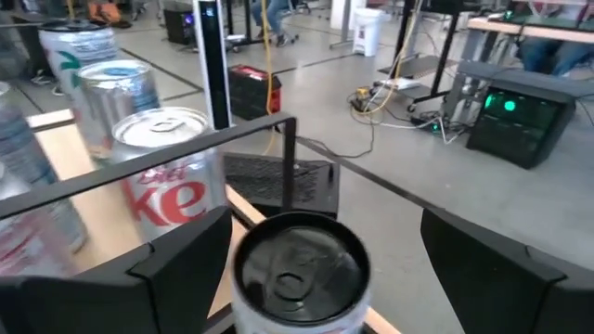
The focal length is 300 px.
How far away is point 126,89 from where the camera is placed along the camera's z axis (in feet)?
0.769

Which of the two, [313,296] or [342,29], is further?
[342,29]

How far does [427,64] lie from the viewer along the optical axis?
3.069m

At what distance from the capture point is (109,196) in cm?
31.9

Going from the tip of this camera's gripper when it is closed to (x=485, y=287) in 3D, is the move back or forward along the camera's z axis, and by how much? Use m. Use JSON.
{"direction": "back", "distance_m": 0.035}

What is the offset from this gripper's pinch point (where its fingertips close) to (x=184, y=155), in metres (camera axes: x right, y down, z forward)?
(-0.064, -0.024, 0.029)

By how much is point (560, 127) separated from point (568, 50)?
1.766ft

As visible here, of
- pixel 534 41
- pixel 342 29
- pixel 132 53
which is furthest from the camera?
pixel 342 29

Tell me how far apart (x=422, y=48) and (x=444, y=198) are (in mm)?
2255

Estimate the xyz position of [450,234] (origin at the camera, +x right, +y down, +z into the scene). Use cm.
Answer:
(4.5, 2.0, 8.8)

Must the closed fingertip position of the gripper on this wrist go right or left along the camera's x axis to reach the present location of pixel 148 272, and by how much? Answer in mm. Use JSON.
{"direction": "left", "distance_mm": 41}

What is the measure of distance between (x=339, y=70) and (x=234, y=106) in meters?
1.740

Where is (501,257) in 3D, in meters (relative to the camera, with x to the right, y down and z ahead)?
(0.047, 0.021, 0.069)

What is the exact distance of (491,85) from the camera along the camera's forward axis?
7.161 feet

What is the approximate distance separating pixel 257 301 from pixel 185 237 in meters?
0.044

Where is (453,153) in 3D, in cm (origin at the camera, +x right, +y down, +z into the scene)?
(117.4, -10.8, 228.9)

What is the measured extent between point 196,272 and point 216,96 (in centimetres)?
214.1

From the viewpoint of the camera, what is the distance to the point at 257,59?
368.6cm

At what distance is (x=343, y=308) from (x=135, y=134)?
0.153 metres

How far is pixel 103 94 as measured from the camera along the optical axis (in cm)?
23.2

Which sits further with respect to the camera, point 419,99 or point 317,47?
point 317,47

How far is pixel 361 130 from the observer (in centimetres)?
249.5

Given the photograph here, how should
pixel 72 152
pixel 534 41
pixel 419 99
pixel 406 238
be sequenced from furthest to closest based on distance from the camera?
pixel 419 99, pixel 534 41, pixel 406 238, pixel 72 152

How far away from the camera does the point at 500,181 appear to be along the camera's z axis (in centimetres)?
199.5

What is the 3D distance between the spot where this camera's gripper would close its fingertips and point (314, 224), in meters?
0.029

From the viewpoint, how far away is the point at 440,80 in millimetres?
2610

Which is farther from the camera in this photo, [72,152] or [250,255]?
[72,152]
